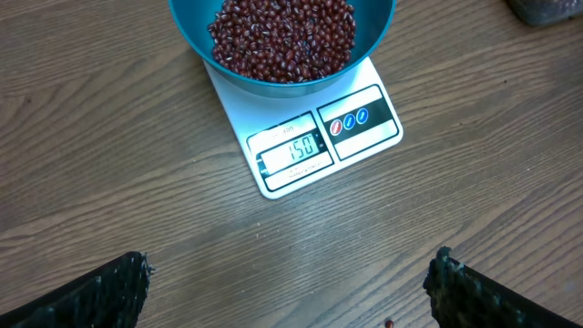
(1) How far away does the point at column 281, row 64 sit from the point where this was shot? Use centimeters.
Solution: 25.9
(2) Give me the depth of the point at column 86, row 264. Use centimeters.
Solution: 26.5
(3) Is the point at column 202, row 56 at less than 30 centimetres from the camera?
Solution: Yes.
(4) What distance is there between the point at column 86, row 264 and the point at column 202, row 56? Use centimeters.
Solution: 21.7
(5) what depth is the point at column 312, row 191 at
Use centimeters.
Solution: 29.1
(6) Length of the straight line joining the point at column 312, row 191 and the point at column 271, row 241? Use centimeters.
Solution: 6.2
